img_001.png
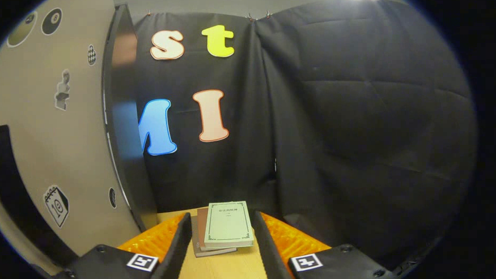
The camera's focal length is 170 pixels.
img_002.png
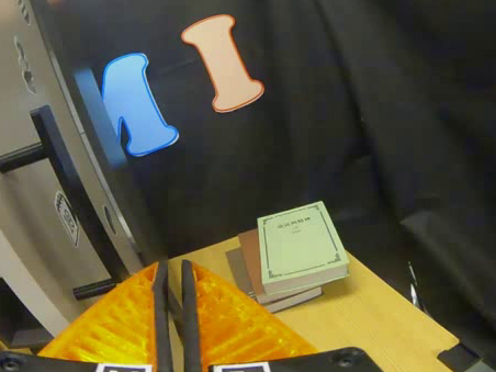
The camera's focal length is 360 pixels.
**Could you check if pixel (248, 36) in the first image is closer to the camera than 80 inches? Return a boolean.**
True

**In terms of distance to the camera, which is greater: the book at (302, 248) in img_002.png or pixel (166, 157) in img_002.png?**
pixel (166, 157) in img_002.png

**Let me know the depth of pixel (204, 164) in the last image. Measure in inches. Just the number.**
40.9

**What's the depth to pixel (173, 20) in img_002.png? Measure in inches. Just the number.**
34.9

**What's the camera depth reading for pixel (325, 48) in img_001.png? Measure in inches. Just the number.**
25.4

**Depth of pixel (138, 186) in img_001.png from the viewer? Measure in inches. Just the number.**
16.2

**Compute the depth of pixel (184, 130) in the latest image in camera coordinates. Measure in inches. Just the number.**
38.7

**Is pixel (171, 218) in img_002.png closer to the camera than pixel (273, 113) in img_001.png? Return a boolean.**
False

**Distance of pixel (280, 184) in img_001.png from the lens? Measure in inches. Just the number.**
34.9

